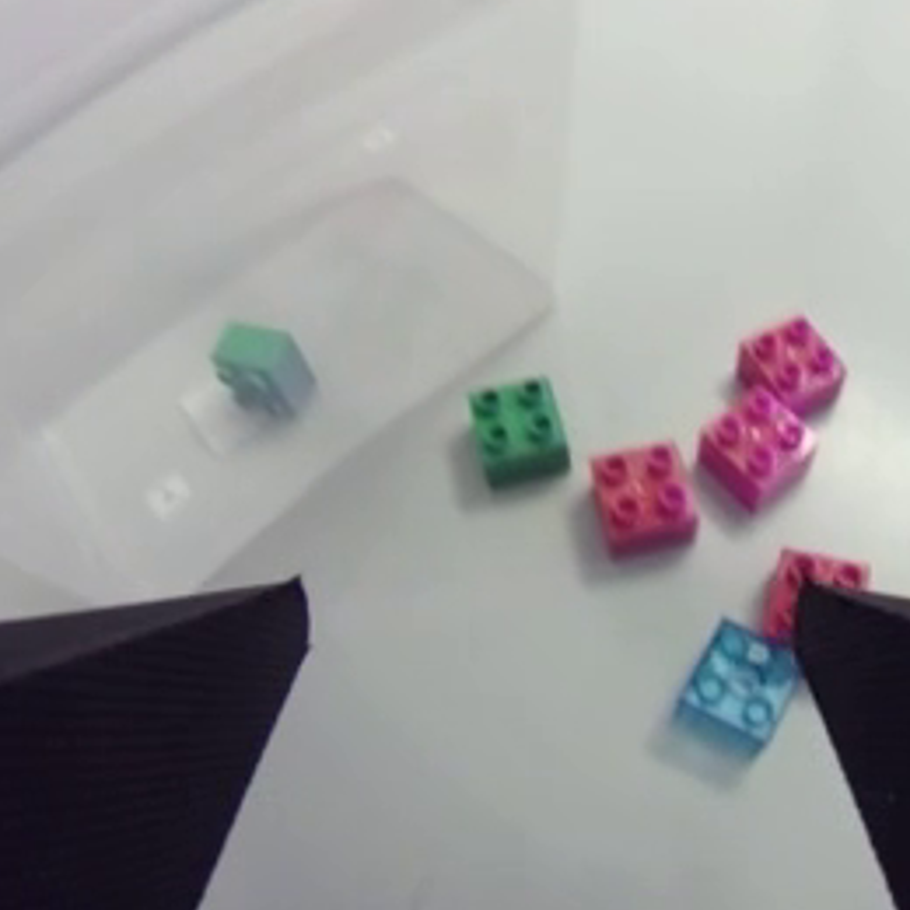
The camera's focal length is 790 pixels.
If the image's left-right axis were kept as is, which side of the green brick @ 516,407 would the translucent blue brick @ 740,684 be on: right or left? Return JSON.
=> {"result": "right"}
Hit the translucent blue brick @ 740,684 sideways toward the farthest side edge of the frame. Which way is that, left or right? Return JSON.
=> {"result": "left"}
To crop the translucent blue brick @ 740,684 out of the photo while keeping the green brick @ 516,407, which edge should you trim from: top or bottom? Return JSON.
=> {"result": "bottom"}
